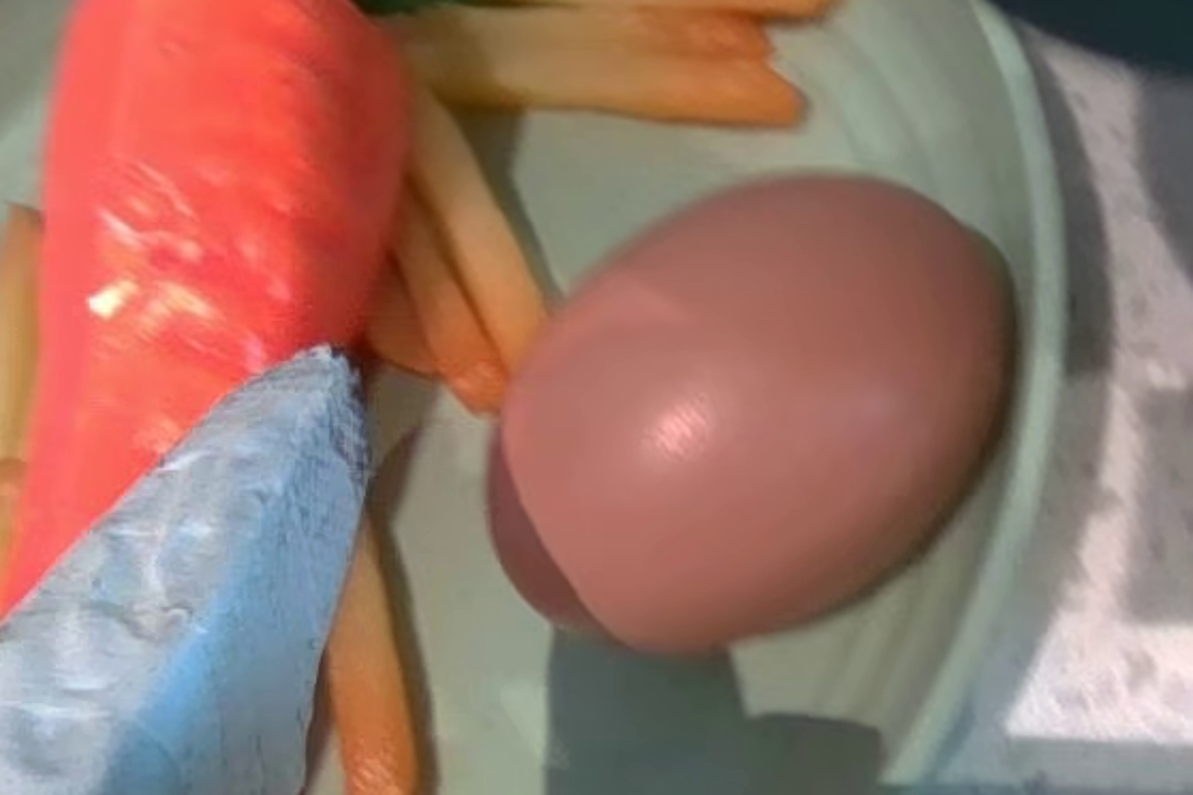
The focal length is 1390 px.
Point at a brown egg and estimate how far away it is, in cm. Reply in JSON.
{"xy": [749, 415], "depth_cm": 13.9}
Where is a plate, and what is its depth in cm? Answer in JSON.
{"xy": [663, 789], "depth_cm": 16.2}
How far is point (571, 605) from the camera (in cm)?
14.6
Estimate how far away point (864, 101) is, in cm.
18.5
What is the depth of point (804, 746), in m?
0.15
